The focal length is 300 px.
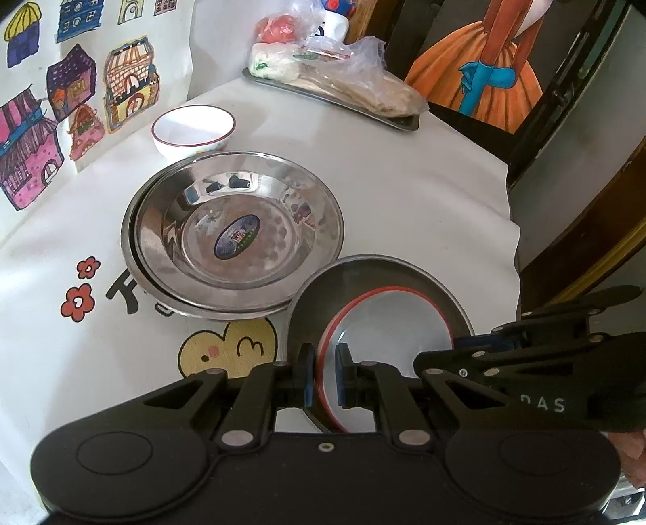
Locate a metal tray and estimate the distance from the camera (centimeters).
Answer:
(404, 121), 43.1 centimeters

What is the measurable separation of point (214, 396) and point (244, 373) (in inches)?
4.40

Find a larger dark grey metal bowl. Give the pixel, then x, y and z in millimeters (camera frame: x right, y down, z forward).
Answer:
(323,290), at (-1, 7, 171)

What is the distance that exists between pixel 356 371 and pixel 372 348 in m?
0.055

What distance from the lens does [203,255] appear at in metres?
0.215

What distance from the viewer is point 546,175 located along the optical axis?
1.172 metres

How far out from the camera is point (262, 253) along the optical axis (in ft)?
0.759

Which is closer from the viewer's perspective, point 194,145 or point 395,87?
point 194,145

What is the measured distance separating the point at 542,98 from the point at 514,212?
2.305 ft

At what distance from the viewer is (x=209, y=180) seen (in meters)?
0.242

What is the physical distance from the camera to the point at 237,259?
22.2cm

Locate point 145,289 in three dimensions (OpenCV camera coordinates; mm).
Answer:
(-112, 6, 165)

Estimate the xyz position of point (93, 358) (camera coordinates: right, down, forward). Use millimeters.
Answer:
(-159, 54, 157)

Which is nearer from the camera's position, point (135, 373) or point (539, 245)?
point (135, 373)

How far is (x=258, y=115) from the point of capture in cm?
35.9

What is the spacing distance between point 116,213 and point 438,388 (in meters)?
0.279

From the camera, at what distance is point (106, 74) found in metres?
0.193

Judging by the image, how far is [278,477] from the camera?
48 mm

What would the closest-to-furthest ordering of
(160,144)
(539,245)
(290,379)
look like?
(290,379) → (160,144) → (539,245)
